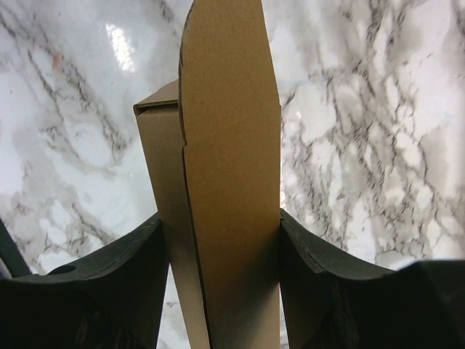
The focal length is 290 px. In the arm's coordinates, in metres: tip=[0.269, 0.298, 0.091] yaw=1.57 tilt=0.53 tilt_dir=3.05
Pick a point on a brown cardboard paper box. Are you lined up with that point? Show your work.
Brown cardboard paper box: at (211, 125)
Where the gripper would land: (222, 213)
Error right in the picture ≈ -0.003 m
Error up in the picture ≈ 0.054 m
Picture right, in the arm's axes = (cos(yaw), sin(yaw)) = (cos(1.57), sin(1.57)) = (0.001, 1.000)
Picture up, in the arm's axes = (-sin(yaw), cos(yaw)) = (-1.000, 0.001)
Move = error right × picture right + error up × picture up = -0.003 × (0.001, 1.000) + 0.054 × (-1.000, 0.001) = (-0.054, -0.003) m
New position = tip + move = (0.269, 0.298) + (-0.054, -0.003) = (0.215, 0.295) m
Distance to move = √((-0.054)² + (-0.003)²) = 0.054 m
Lined up (within 0.02 m)? 0.054 ≥ 0.02, so no
